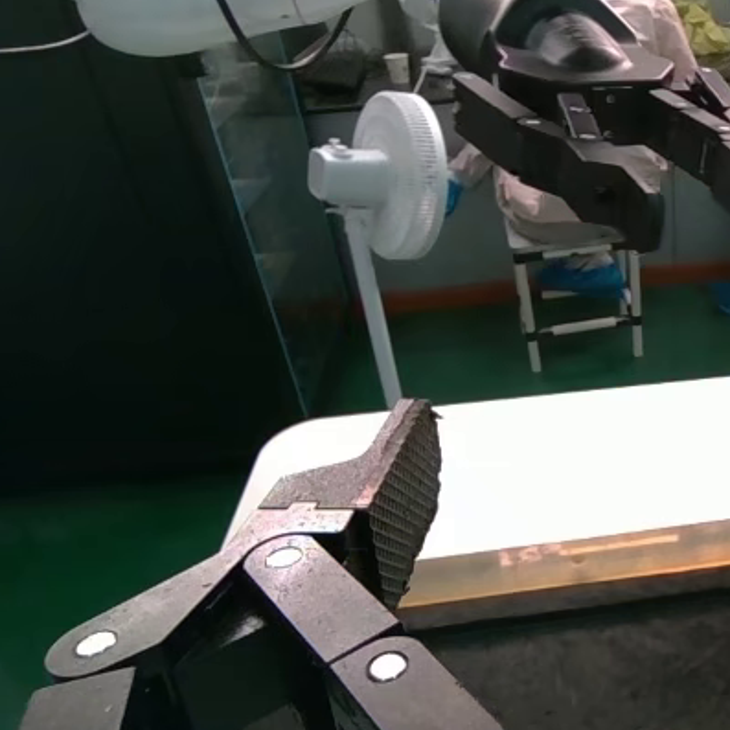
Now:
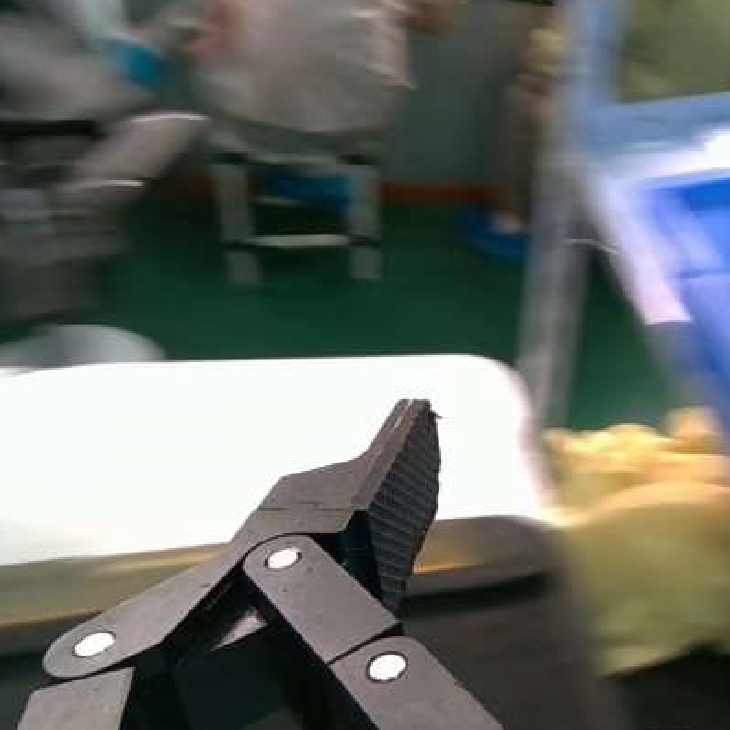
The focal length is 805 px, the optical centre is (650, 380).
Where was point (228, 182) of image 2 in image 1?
[522, 281]
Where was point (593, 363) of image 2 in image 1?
out of view
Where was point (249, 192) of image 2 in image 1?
[530, 290]
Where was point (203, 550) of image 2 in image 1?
[636, 537]
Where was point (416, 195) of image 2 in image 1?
[669, 277]
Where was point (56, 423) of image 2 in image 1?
[484, 447]
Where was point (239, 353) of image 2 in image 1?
hidden
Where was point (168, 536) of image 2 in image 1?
[599, 529]
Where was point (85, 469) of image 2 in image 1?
[516, 481]
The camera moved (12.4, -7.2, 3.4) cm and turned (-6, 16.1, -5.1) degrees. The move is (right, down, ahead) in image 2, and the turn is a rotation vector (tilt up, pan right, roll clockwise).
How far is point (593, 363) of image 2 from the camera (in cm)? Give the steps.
Same point in image 1: out of view, so can't triangulate
Depth by eye ~ 220.1 cm
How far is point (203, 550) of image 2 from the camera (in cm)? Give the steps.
Same point in image 1: (636, 537)
Lens distortion: small
With the camera's turn undone = (636, 537) rotated by (6, -16.1, 5.1) degrees = (394, 444)
Shift in x = 394 - 203 = 191 px
Pixels from centre = 394 - 650 = -256 px
Depth = (focal length * move right - pixels from centre * move ahead) / shift = (805 * 12.4 - (-256) * 3.4) / 191 = (9982 - (-870.4)) / 191 = 10852.4 / 191 = 56.8 cm
